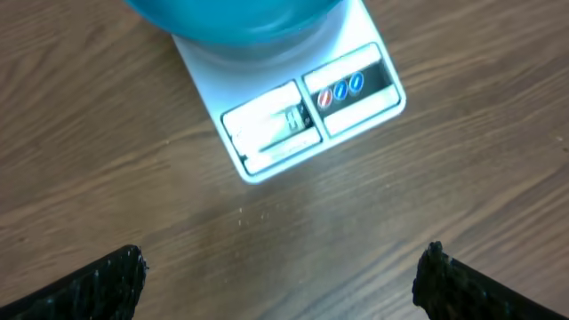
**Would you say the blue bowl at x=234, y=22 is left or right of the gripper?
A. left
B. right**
A. left

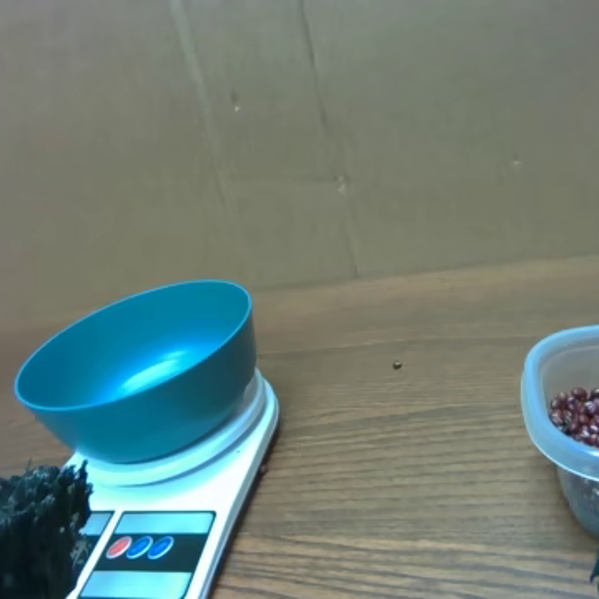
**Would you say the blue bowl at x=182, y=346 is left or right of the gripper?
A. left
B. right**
A. left

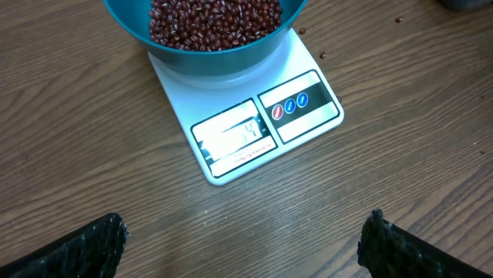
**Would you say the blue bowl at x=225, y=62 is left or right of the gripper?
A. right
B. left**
B. left

